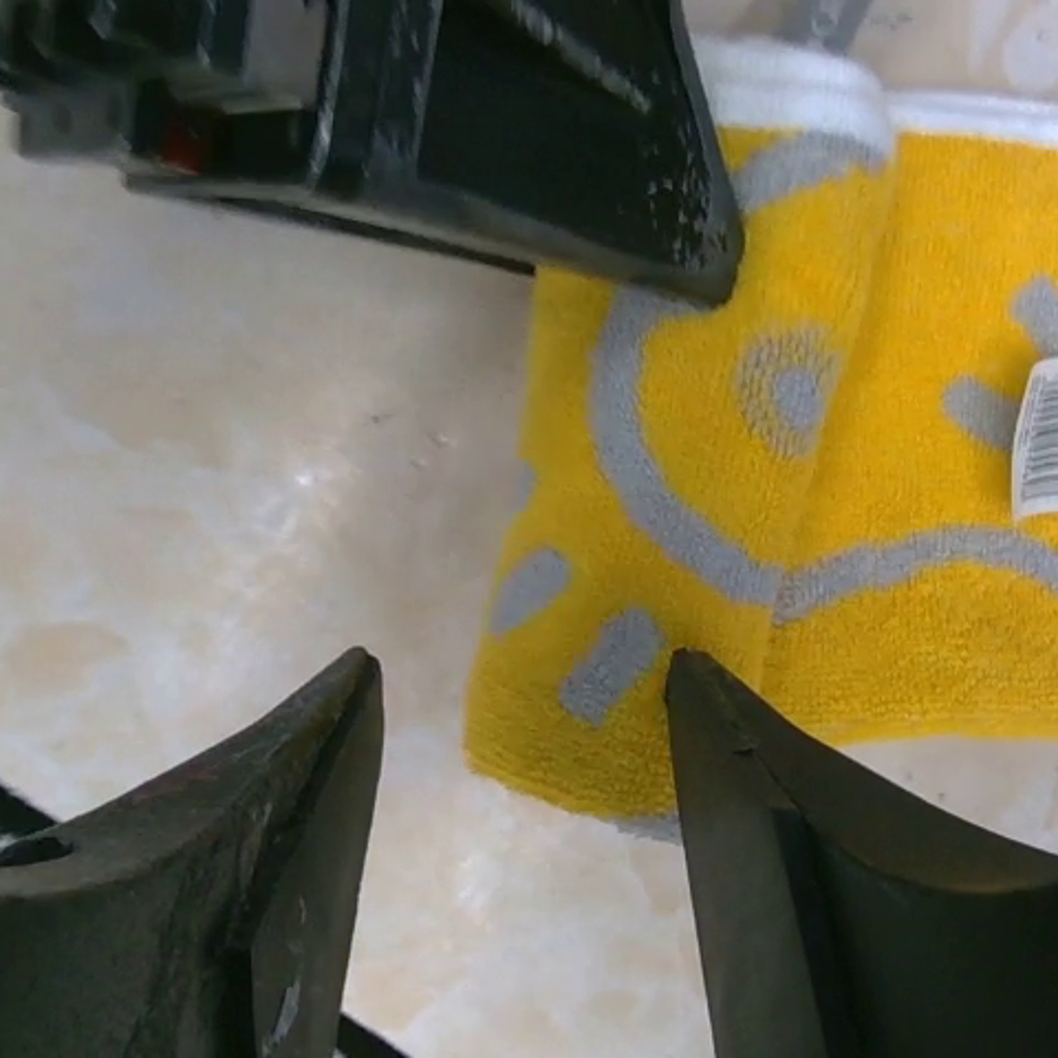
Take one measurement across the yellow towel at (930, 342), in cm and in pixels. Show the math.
Physical span ≈ 12.0 cm
Edge pixels: (879, 738), (962, 95)
Apparent span = sqrt((962 - 879)^2 + (738 - 95)^2) = 648 px
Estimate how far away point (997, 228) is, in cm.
17.3
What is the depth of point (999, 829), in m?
0.214
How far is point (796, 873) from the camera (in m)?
0.077
